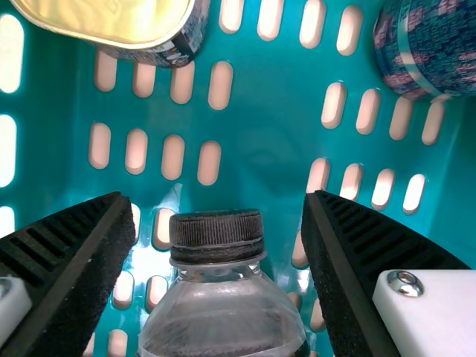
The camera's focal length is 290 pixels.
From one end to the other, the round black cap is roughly 3.6 centimetres.
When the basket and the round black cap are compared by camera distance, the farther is the basket.
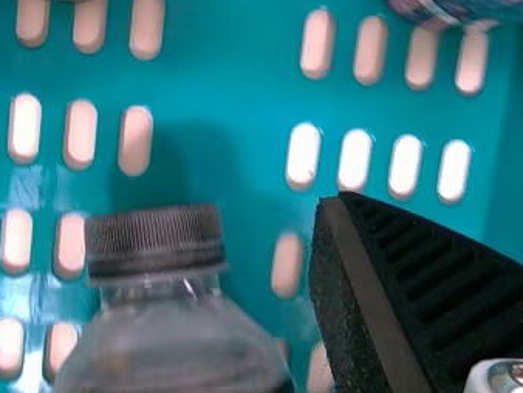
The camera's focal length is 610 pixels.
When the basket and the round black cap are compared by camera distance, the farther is the basket.
